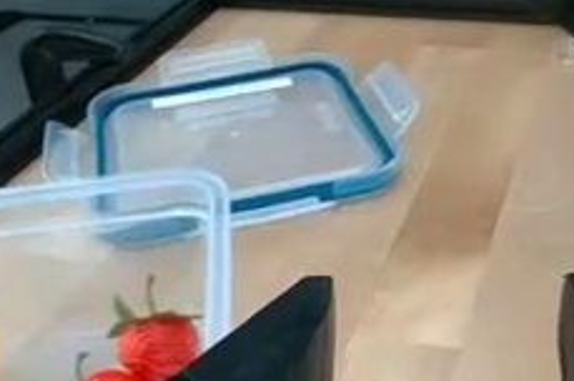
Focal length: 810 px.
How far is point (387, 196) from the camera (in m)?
0.446
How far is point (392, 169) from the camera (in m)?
0.447
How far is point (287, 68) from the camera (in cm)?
56.7
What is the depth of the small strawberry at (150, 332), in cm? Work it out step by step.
Physical span ≈ 2.7 cm
Endpoints: (121, 362), (171, 312)
Span in pixels = sqrt((171 - 121)^2 + (362 - 312)^2) = 71 px
Distance from the camera = focal length * physical span / span in pixels = 810 * 2.7 / 71 = 30.8 cm
